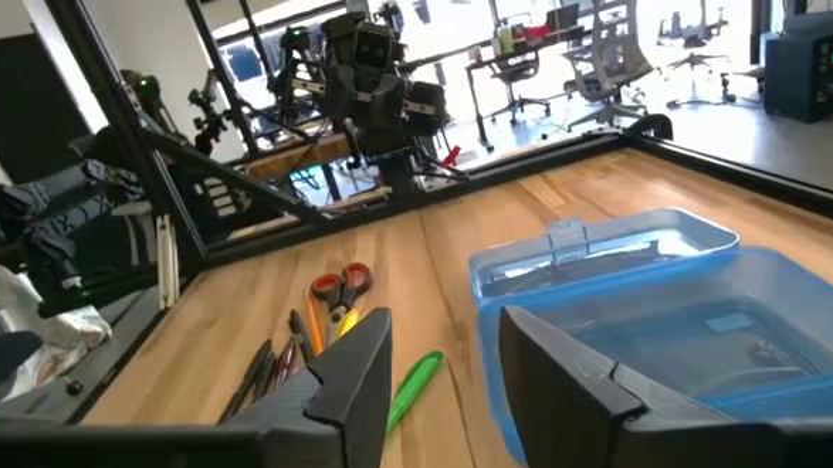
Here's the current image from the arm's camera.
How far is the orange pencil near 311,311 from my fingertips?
421 mm.

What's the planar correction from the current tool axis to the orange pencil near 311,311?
Left by 122 mm and down by 183 mm.

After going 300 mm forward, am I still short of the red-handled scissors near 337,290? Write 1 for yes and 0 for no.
1

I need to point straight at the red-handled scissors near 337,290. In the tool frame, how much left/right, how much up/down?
Left by 98 mm and down by 172 mm.

